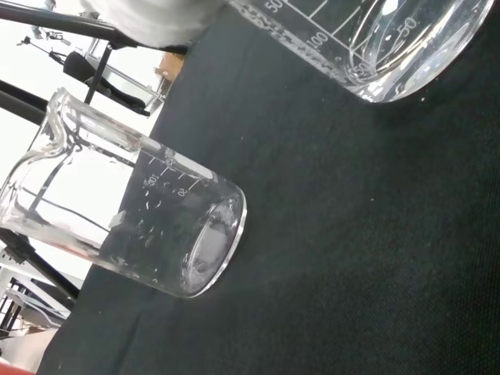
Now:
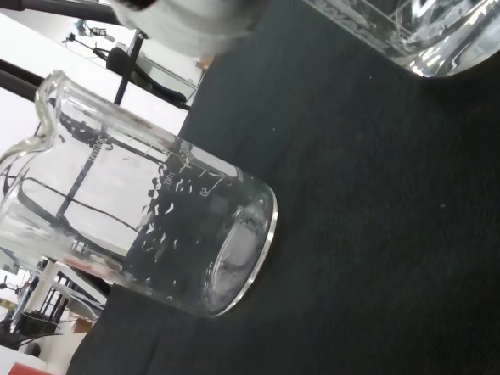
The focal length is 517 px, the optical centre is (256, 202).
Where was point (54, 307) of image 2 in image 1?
[6, 315]
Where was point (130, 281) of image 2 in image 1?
[121, 265]
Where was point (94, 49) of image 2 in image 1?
[50, 53]
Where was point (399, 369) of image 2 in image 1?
[339, 315]
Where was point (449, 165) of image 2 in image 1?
[378, 170]
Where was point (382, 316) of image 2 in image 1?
[328, 280]
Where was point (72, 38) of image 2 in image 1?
[27, 41]
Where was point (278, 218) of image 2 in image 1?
[247, 214]
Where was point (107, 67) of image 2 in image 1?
[64, 71]
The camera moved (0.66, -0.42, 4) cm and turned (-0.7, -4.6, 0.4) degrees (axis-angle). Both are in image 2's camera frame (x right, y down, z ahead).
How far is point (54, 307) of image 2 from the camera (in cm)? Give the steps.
Same point in image 1: (6, 315)
Lens distortion: small
Corrected for the turn = (6, 315) rotated by (0.7, 4.6, -0.4) degrees = (57, 306)
Shift in x = 57 - 54 = 3 px, too small to triangulate
Depth: about 356.0 cm
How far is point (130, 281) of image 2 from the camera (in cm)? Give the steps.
Same point in image 1: (121, 265)
Lens distortion: small
Corrected for the turn = (121, 265) rotated by (0.7, 4.6, -0.4) degrees = (165, 258)
Shift in x = 165 - 130 = 35 px
Pixels from centre = 165 - 256 = -91 px
Depth = (focal length * move right - pixels from centre * move ahead) / shift = (517 * 0.66 - (-91) * 4) / 35 = (341.22 - (-364)) / 35 = 705.22 / 35 = 20.1 cm
